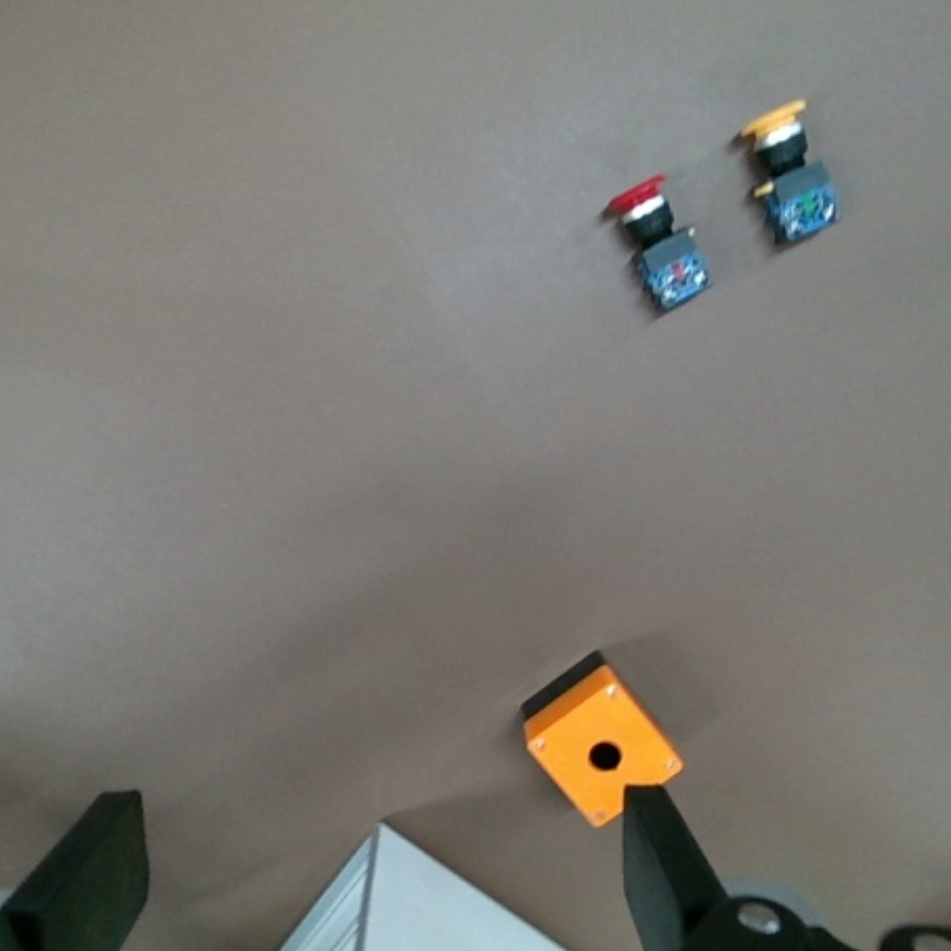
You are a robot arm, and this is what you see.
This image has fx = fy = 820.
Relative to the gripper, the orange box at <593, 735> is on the right.
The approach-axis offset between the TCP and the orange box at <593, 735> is 14 in.
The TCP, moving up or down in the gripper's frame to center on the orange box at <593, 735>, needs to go 5 in down.
